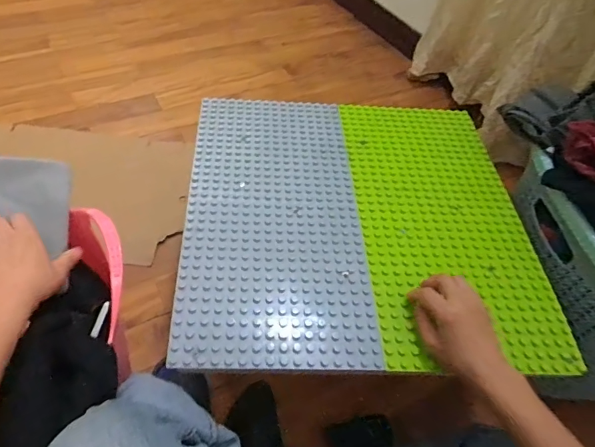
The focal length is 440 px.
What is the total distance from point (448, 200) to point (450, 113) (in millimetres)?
228

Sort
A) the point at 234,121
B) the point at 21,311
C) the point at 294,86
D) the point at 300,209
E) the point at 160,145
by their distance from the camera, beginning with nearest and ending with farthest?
the point at 21,311 → the point at 300,209 → the point at 234,121 → the point at 160,145 → the point at 294,86

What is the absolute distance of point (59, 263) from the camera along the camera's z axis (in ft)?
1.582

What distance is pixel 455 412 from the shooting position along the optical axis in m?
0.731

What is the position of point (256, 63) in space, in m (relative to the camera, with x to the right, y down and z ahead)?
(-0.137, -0.534, 1.452)

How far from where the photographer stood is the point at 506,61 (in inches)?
46.48

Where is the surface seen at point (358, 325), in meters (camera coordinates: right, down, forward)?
(0.076, 0.128, 0.552)

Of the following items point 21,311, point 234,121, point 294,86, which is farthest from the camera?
point 294,86

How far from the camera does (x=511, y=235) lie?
677mm

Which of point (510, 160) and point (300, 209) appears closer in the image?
point (300, 209)

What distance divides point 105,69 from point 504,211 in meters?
1.211

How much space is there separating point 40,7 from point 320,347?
1603 mm

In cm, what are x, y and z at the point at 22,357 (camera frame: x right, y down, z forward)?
(-27.2, 13.2, 41.5)

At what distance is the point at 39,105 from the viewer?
1157 mm

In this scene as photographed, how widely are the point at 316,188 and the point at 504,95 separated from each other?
2.402 feet

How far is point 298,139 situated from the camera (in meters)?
0.758

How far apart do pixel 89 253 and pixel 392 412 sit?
21.82 inches

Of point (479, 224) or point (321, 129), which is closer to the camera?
point (479, 224)

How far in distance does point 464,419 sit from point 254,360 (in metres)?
0.412

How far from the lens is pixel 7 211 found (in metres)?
0.514

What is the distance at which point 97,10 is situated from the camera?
1.518 m

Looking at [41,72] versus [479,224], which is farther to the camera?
[41,72]

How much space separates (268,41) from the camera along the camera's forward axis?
1.517 m
